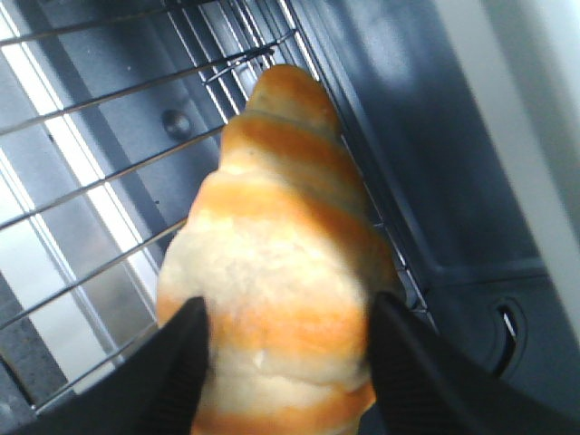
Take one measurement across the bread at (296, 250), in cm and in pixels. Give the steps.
Real size ≈ 6.4 cm
Edges: (169, 250), (388, 250)
Size in the image = 388 - 169 = 219 px
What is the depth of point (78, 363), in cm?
15.8
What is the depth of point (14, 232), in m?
0.153
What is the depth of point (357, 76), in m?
0.289
